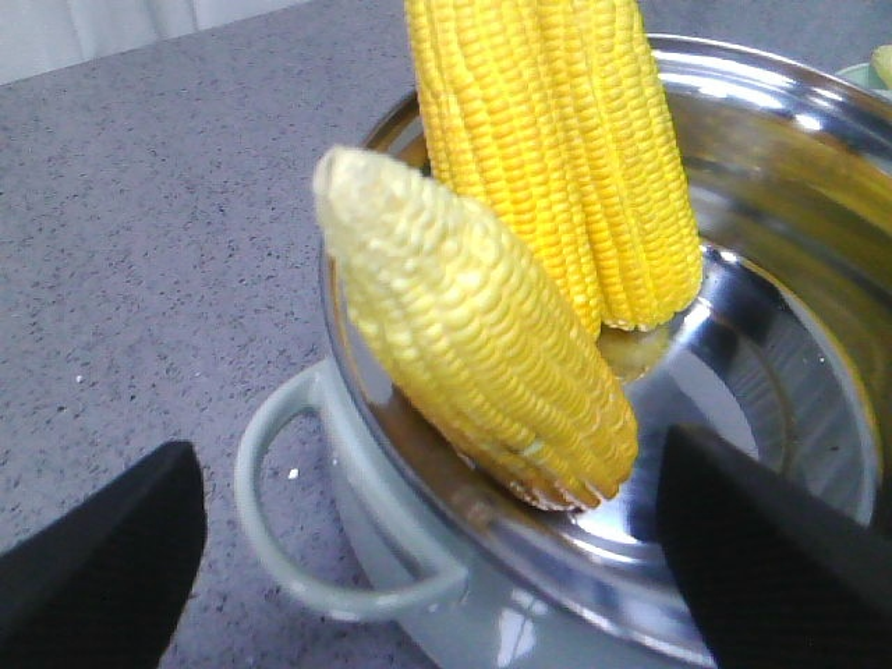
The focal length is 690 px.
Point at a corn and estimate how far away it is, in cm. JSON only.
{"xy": [468, 324], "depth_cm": 14.0}
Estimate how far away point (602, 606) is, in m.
0.154
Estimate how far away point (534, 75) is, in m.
0.227
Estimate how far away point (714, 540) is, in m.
0.101
